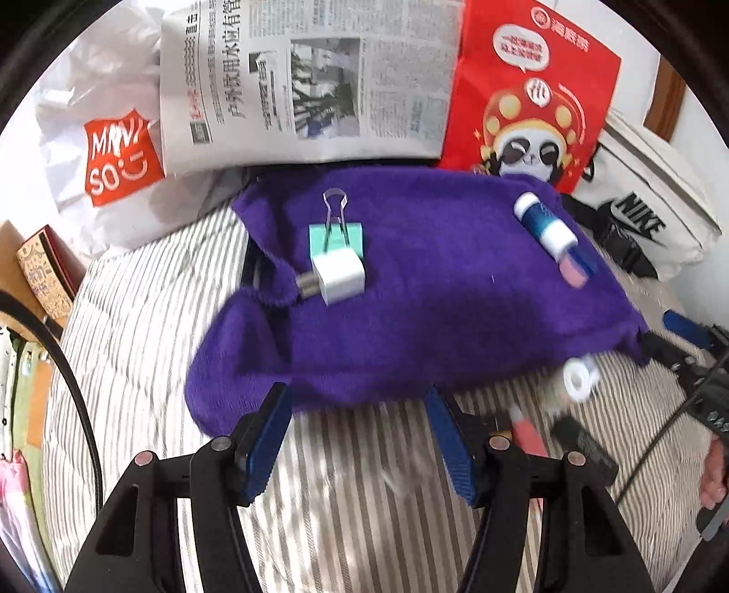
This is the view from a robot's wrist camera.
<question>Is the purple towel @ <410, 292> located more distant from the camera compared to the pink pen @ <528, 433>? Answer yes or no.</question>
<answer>yes</answer>
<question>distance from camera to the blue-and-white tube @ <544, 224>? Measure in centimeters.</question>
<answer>22.9 cm</answer>
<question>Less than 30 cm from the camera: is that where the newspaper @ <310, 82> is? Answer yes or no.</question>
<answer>yes</answer>
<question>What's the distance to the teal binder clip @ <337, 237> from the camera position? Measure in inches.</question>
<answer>8.3 in</answer>
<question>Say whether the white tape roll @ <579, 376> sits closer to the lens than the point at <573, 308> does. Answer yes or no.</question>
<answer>yes</answer>
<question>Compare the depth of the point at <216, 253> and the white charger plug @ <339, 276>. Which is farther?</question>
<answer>the point at <216, 253></answer>
